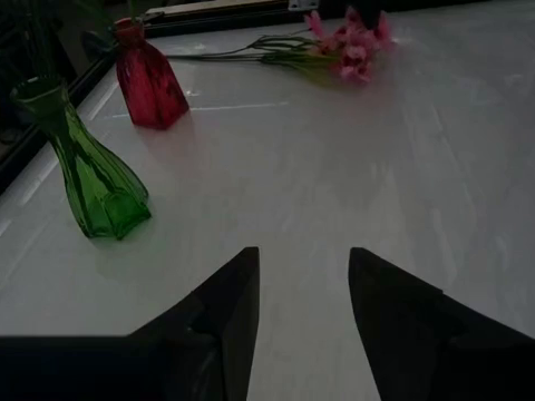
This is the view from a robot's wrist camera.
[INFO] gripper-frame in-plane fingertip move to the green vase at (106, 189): left: 146 mm; down: 32 mm
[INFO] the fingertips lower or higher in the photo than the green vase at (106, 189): lower
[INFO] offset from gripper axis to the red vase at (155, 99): left: 143 mm; up: 28 mm
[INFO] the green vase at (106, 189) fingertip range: 232 mm
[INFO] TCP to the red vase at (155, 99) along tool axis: 312 mm
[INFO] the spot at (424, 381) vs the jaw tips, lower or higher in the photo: lower
